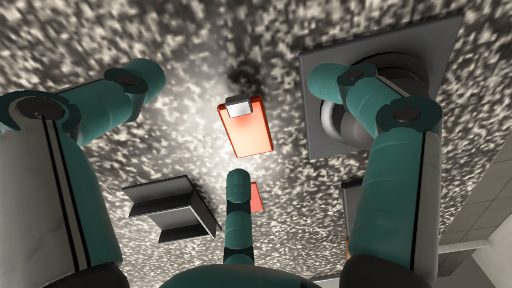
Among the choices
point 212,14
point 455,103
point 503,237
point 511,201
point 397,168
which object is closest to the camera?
point 397,168

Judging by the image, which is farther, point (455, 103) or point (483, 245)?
point (483, 245)

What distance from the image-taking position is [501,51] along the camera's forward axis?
19.9cm

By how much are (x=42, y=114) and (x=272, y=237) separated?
0.391 meters

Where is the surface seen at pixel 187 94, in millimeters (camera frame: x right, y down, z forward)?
(-64, -46, 209)

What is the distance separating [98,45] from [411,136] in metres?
0.217

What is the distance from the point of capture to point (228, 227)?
0.149 m

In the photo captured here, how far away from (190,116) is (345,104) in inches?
6.31

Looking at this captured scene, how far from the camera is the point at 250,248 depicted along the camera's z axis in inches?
5.47

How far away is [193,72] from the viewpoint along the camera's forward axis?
0.196 m

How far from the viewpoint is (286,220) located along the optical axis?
365 mm

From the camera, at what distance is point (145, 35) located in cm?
17.4

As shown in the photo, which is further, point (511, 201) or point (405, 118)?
point (511, 201)

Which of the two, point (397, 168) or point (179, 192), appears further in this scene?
point (179, 192)

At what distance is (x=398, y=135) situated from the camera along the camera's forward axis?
6.8cm

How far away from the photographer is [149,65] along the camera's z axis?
0.354 feet

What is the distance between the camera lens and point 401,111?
74mm

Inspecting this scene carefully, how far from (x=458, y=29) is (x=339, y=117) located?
112mm

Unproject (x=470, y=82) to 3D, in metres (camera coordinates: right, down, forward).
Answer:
(0.208, -0.060, 0.217)

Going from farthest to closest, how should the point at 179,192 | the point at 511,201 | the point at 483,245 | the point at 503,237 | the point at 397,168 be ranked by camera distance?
the point at 483,245, the point at 503,237, the point at 511,201, the point at 179,192, the point at 397,168

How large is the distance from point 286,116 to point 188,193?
0.539ft

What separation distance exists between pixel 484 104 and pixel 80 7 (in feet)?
1.238

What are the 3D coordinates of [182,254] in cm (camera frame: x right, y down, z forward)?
(-13.9, 20.9, 42.4)
